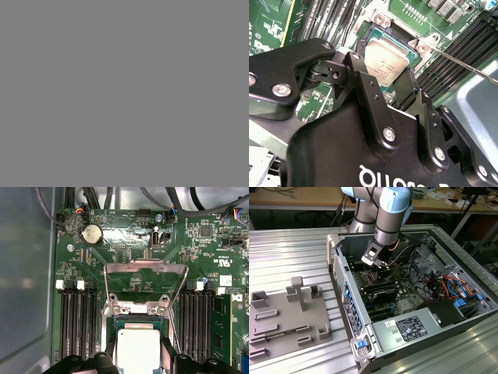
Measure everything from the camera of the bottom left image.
Query: Planning a pinch grasp on the round silver battery at 92,234: how wide is it (m)?
Result: 0.024
Query: The round silver battery at 92,234 — depth (m)?
Result: 0.161
Query: What depth would a depth sensor at the camera report for the green board at 128,246 (m)?
Result: 0.166
